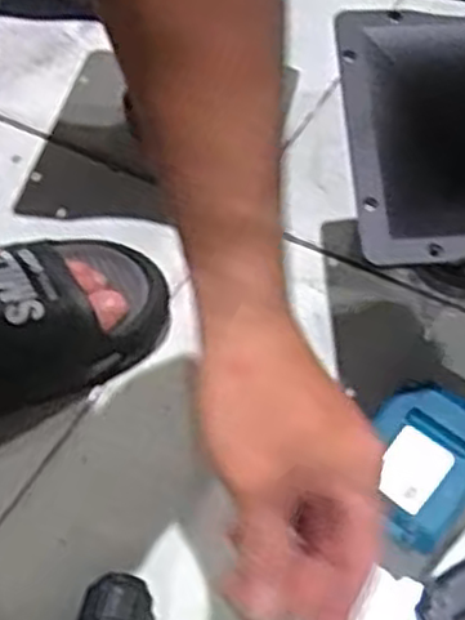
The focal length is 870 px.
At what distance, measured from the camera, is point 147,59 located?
337mm

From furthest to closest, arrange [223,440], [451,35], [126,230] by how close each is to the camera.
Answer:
[126,230] → [451,35] → [223,440]

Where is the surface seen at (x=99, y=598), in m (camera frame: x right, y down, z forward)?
(-0.071, 0.158, 0.491)

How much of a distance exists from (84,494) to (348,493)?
26.6 cm

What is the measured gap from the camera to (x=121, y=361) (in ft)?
1.995

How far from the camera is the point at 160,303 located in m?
0.630

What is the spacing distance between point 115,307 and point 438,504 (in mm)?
255

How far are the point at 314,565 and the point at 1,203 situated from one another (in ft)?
1.519

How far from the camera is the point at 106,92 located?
779mm

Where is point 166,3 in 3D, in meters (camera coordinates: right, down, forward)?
(-0.023, -0.111, 0.316)

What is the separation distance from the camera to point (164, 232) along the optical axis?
0.681 metres

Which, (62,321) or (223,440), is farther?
(62,321)

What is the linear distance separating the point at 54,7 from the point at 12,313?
0.198 m

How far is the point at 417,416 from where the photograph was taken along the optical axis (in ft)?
1.699

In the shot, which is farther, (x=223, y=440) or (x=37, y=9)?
(x=37, y=9)

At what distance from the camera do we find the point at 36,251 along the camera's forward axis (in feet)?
2.011

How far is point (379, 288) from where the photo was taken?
2.073ft

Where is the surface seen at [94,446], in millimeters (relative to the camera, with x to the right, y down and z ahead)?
(-89, 90, 592)

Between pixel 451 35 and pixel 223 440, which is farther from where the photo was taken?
pixel 451 35

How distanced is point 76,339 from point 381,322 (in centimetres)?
21.1

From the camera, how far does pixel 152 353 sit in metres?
0.624

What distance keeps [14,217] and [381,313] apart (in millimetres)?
300

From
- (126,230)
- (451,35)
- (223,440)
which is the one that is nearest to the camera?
(223,440)
